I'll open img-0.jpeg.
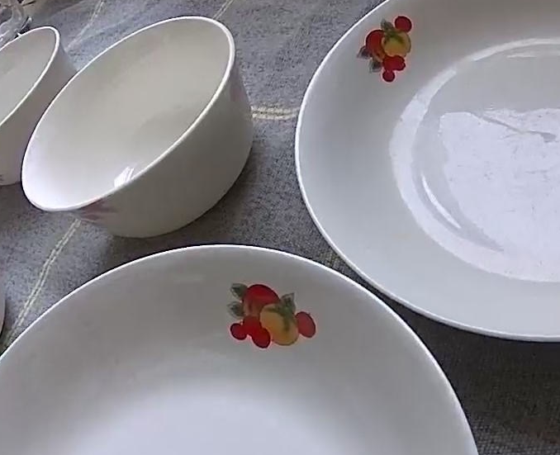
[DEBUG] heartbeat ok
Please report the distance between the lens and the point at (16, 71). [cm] 38.2
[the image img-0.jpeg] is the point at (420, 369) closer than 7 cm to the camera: no
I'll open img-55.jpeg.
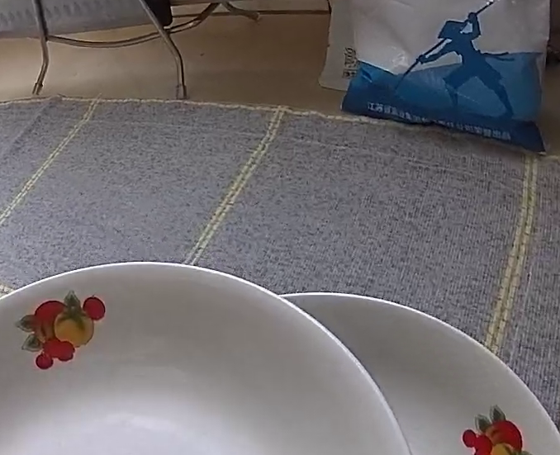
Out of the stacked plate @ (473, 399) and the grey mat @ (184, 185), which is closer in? stacked plate
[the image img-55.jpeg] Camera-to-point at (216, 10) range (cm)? 45.9
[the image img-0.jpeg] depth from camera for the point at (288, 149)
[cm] 27.1
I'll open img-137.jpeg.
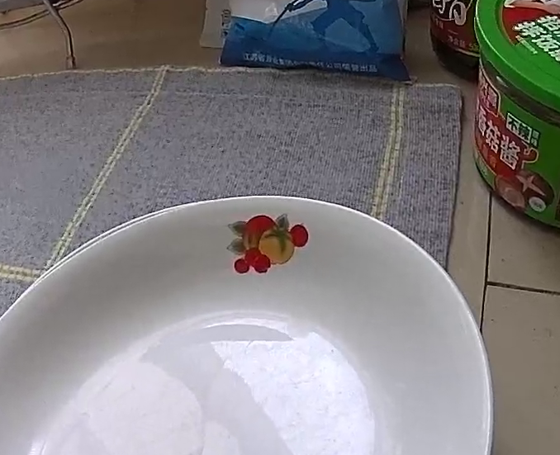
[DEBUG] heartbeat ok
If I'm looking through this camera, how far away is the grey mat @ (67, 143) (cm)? 34.2
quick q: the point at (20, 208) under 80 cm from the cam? yes
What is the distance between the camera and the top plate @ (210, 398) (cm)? 16.4
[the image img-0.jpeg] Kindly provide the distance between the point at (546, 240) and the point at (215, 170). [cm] 12.9
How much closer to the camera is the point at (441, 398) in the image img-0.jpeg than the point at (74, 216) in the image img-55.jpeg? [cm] 21.9
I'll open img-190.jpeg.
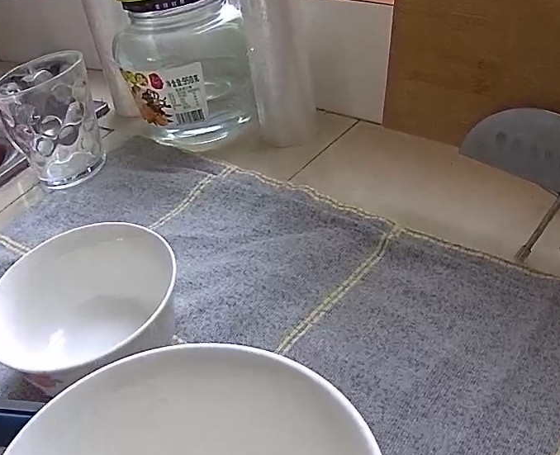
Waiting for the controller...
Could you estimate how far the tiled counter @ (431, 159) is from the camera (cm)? 45.5
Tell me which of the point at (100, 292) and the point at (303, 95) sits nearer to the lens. point at (100, 292)
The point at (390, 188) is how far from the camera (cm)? 42.9
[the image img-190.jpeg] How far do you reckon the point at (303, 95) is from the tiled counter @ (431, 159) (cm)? 10.9
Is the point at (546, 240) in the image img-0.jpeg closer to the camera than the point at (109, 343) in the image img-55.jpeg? no
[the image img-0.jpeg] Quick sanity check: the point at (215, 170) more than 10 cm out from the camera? yes
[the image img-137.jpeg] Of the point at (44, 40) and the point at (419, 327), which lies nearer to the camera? point at (419, 327)
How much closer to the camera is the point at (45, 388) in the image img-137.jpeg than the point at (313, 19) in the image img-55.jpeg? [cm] 25.5
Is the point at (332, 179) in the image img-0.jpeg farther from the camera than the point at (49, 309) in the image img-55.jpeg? yes
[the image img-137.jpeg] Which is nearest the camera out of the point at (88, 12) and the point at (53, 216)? point at (53, 216)
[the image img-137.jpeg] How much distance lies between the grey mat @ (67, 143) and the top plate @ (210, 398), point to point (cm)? 22.9
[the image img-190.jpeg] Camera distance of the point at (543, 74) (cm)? 31.9
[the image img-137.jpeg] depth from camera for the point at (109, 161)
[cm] 32.2
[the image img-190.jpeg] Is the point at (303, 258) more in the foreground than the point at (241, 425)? no
